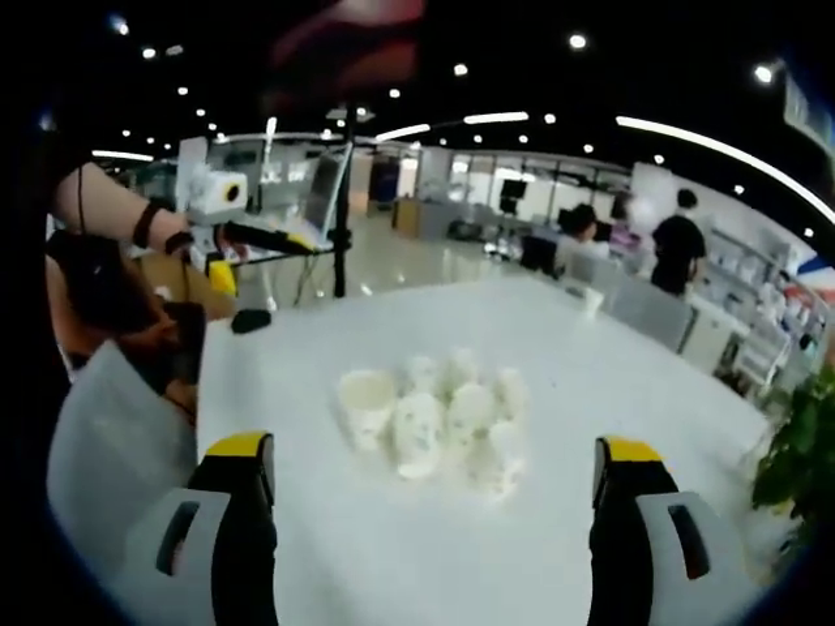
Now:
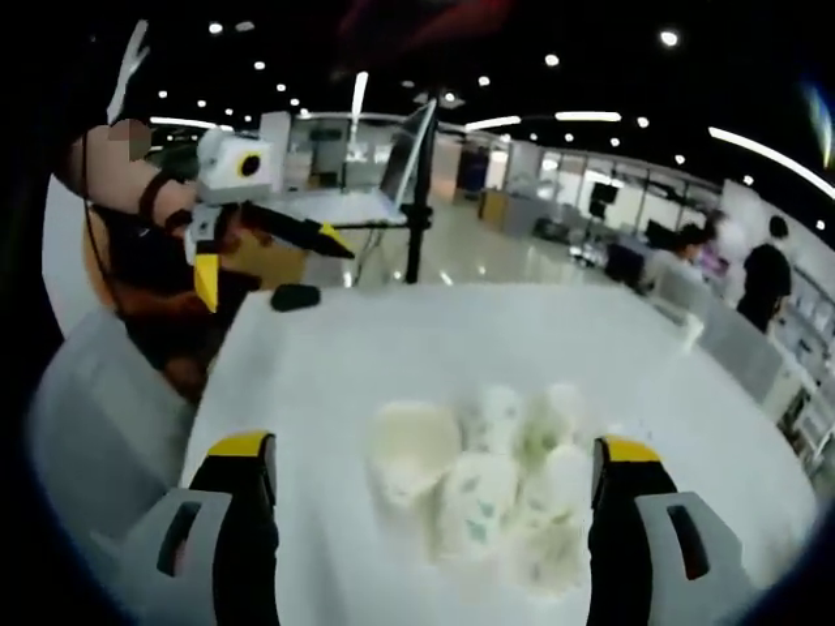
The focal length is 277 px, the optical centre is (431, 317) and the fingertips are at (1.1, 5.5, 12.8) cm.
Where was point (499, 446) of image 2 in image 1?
[423, 391]
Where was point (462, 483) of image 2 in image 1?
[404, 415]
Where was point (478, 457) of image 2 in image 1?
[411, 399]
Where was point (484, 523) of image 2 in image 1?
[425, 438]
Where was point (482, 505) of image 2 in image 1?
[420, 427]
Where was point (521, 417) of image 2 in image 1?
[437, 374]
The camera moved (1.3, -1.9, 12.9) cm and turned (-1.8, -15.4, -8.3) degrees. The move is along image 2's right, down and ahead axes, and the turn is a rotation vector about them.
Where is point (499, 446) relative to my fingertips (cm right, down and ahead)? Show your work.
In image 1: (423, 391)
Lens distortion: too large to triangulate
Depth by eye ≈ 21.8 cm
Right of the camera ≈ 5.9 cm
Down from the camera ≈ 11.3 cm
From the fingertips = (right, down, depth) - fingertips = (5.9, 11.3, 21.8) - (1.1, 5.5, 12.8) = (4.8, 5.8, 9.0) cm
Between the fingers? no
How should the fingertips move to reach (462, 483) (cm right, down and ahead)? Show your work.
In image 1: (404, 415)
Lens distortion: too large to triangulate
Depth by eye ≈ 17.8 cm
Right of the camera ≈ 2.3 cm
Down from the camera ≈ 12.3 cm
From the fingertips = (right, down, depth) - fingertips = (2.3, 12.3, 17.8) - (1.1, 5.5, 12.8) = (1.2, 6.8, 5.0) cm
Between the fingers? no
